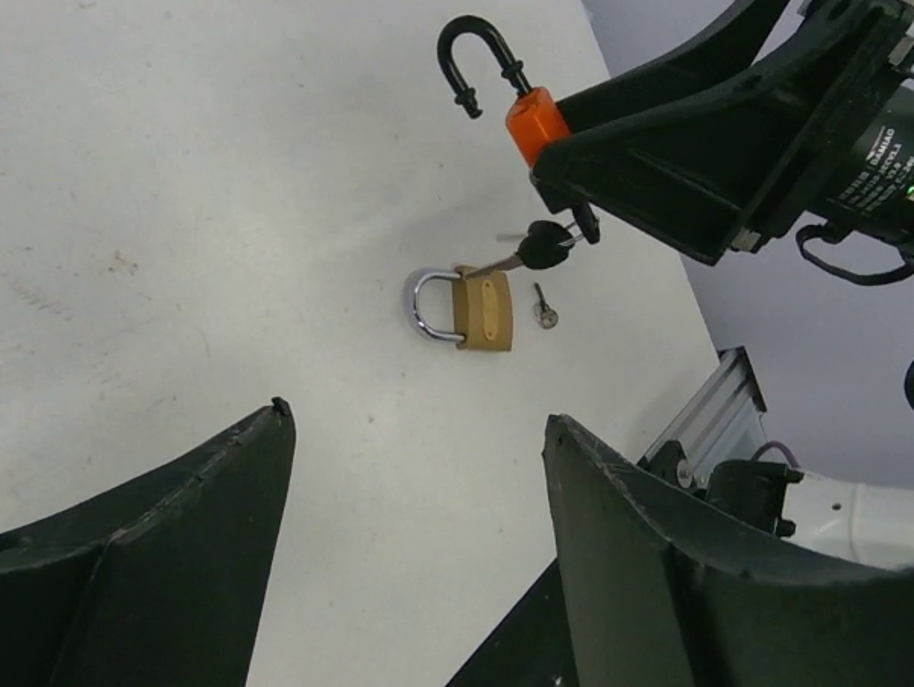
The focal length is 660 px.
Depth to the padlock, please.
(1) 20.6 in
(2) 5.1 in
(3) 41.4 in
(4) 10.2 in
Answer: (1) 20.6 in
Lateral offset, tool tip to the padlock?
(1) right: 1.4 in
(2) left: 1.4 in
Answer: (1) right: 1.4 in
